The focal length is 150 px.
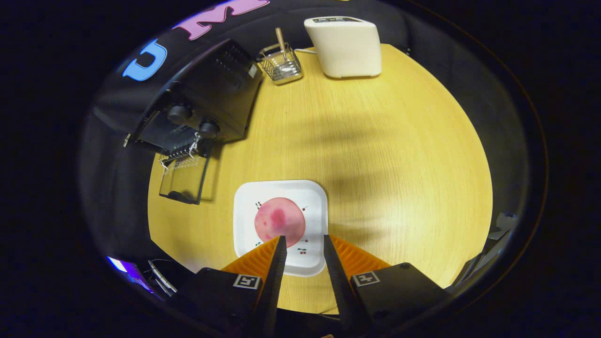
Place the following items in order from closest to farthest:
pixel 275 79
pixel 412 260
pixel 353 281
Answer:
pixel 353 281
pixel 412 260
pixel 275 79

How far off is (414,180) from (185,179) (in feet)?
1.679

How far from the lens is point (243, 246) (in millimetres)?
231

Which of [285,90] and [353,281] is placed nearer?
[353,281]

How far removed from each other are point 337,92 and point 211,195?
35.4 cm

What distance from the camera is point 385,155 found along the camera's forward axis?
189mm

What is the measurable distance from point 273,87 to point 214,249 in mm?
458

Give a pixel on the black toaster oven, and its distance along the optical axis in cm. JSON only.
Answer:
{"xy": [207, 101], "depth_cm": 17.0}

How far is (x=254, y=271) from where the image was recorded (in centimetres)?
7.7

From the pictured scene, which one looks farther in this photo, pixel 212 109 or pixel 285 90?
pixel 285 90

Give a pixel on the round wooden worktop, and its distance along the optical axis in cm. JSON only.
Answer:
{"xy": [398, 154], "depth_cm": 18.2}

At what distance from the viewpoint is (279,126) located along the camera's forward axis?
0.267 meters

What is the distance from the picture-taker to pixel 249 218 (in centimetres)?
24.0

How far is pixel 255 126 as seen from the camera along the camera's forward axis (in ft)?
0.961

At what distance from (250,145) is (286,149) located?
0.281 ft

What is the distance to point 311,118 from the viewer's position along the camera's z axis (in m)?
0.247

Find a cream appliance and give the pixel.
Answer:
(346,46)

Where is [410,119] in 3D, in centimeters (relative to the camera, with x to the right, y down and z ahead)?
(16.5, -10.1, 18.3)

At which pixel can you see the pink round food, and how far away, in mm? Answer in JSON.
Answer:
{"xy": [279, 219], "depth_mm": 218}

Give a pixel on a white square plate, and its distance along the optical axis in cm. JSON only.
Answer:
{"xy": [314, 197], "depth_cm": 21.1}

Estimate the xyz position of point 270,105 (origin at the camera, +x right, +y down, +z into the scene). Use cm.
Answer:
(-7.3, -17.0, 29.3)

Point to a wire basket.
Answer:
(281, 65)

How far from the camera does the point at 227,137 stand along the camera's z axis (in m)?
0.262
